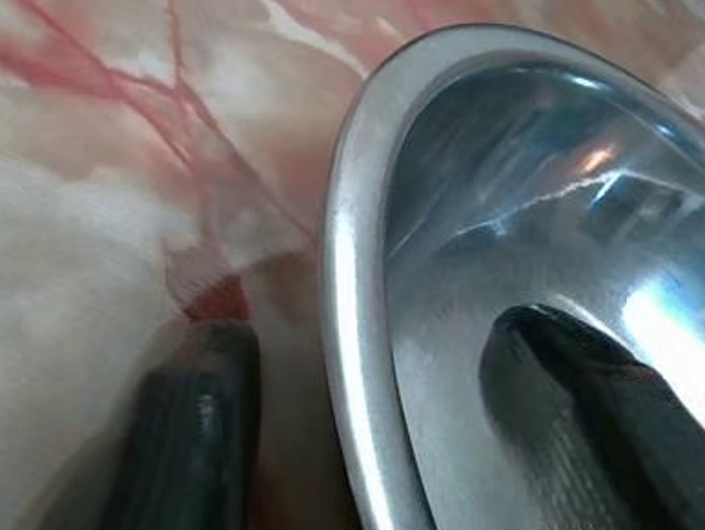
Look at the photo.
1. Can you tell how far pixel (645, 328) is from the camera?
19 cm.
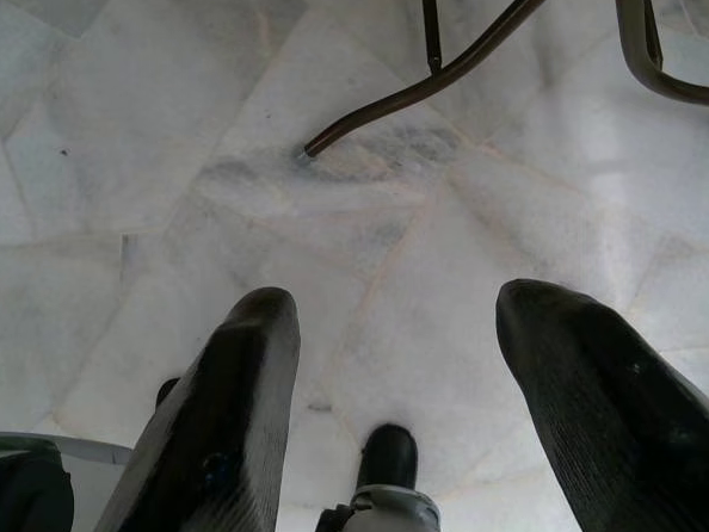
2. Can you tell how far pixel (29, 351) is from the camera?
72 cm.
